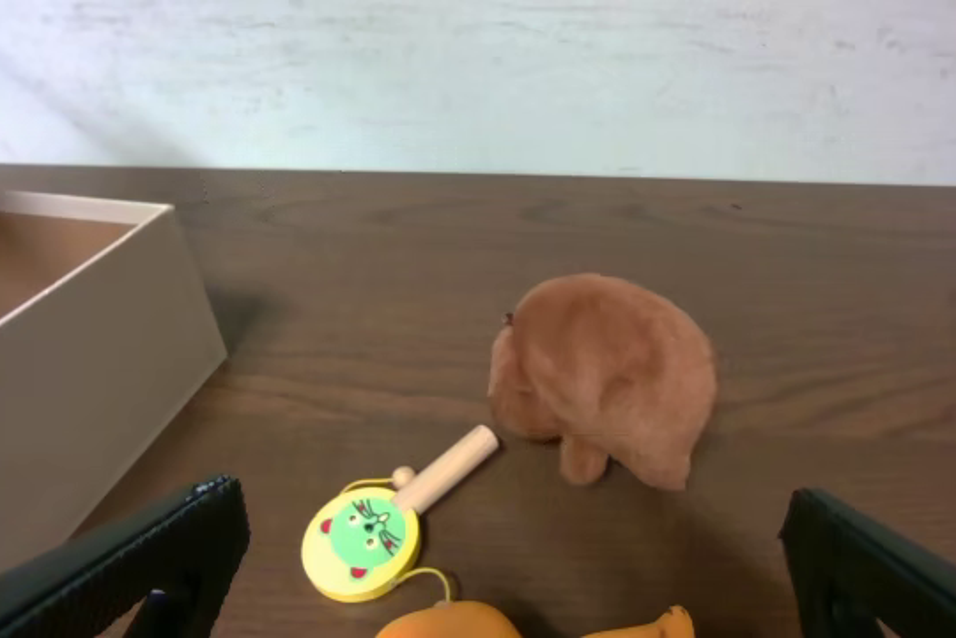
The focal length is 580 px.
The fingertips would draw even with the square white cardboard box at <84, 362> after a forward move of 146 millimeters.
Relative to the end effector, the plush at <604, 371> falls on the right.
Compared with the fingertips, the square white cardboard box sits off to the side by 188 millimeters left.
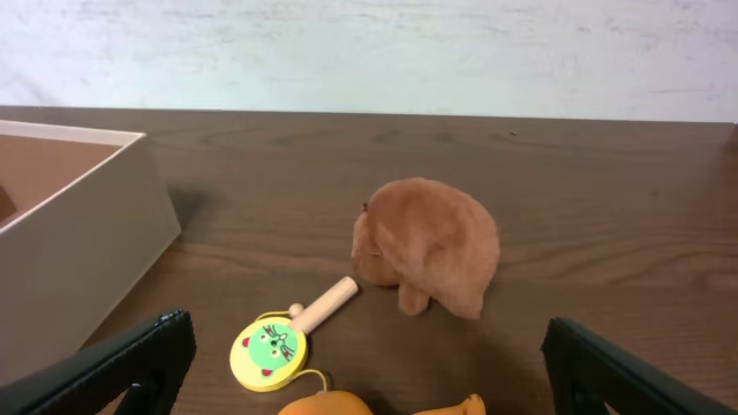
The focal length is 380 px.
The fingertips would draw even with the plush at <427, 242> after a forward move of 142 millimeters.
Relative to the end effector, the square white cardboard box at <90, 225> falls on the left.
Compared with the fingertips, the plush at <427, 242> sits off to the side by 39 millimeters right.
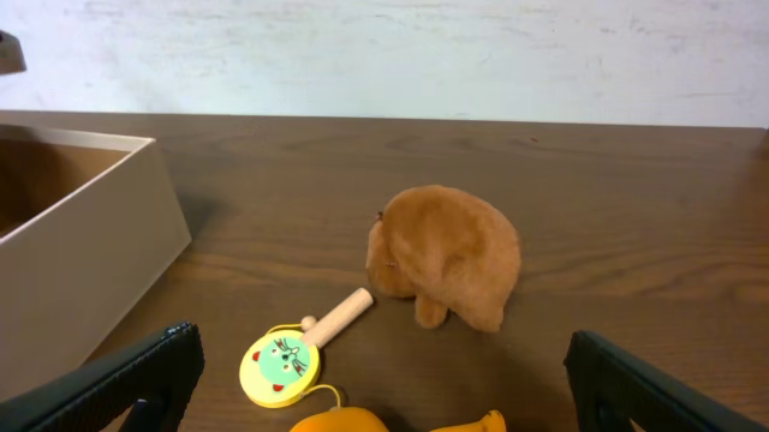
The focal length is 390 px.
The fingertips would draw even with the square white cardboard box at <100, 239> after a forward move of 153 millimeters.
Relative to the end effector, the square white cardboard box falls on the left.
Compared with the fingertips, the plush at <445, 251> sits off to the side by 39 millimeters right.
